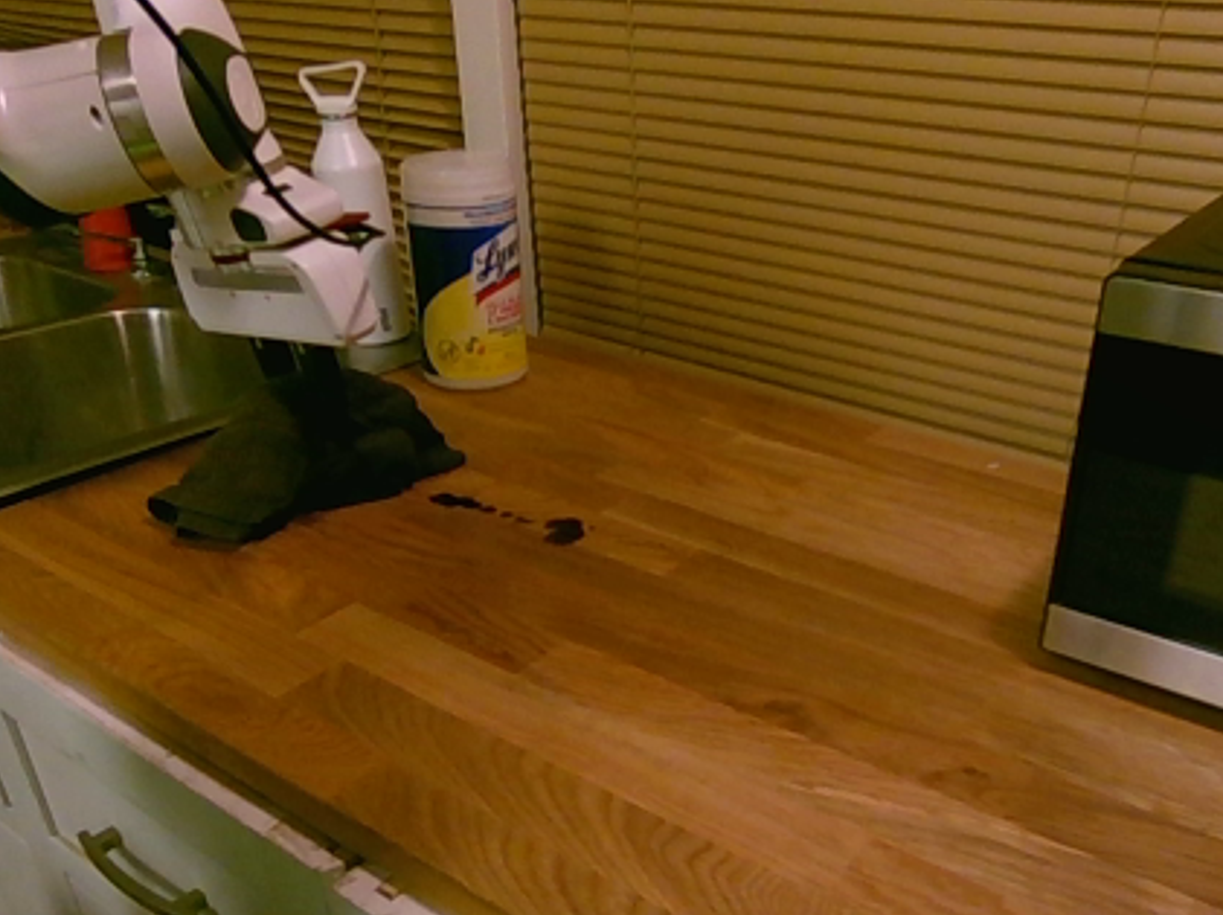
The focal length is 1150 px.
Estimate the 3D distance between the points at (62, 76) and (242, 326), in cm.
23.6
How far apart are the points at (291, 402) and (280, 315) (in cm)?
10.1
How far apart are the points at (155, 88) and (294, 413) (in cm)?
30.0
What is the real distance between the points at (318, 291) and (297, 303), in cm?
3.5
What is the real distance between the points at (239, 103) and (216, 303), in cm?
21.5
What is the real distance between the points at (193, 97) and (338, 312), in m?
0.167
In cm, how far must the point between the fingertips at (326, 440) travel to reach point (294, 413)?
3.3
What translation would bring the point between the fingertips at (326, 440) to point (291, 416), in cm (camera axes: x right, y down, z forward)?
-2.7, -1.8, -0.5
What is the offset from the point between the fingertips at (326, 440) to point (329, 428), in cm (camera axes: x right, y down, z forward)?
1.3, -0.4, -3.4
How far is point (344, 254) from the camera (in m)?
0.814
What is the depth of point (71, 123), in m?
0.680
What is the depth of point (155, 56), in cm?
67.9
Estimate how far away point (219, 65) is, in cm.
69.8
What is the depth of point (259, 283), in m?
0.848
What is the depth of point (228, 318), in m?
0.898
